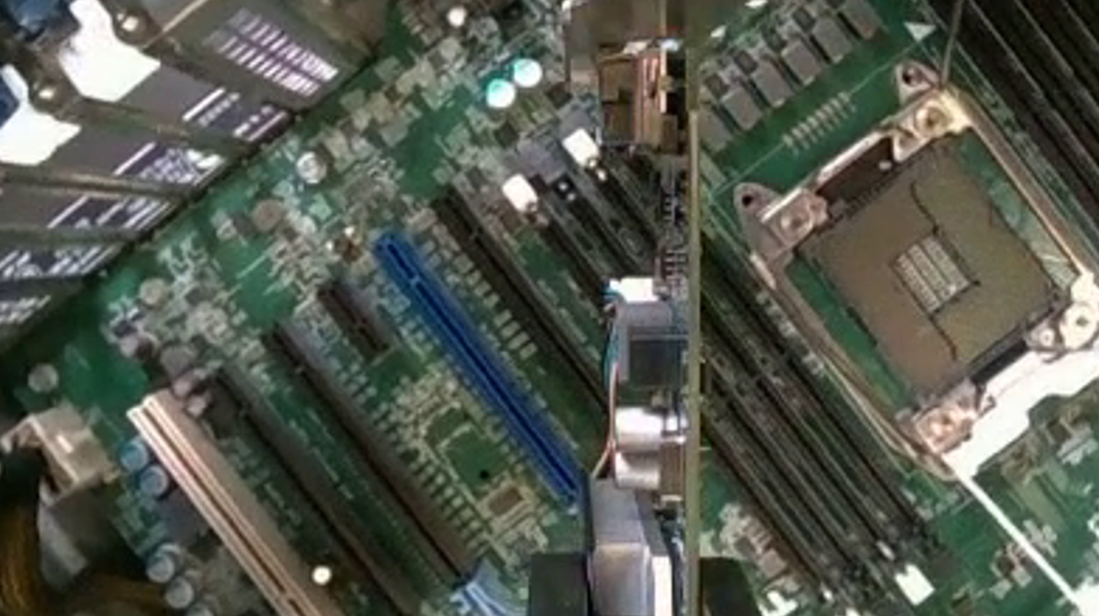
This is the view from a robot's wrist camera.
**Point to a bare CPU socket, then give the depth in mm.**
(934, 260), 308 mm

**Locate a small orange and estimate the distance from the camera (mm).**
I can't find the small orange in this picture.

